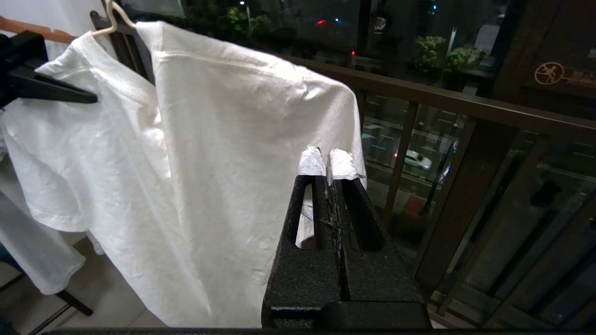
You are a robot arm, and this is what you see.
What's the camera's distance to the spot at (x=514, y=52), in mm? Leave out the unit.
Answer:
494
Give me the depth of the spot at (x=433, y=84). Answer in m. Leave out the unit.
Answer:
0.617
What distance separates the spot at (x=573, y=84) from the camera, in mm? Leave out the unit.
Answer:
466
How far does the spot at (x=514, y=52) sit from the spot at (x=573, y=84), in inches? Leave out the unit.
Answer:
3.9
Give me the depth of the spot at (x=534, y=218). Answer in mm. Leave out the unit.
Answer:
663
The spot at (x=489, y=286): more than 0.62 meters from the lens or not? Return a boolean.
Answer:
True
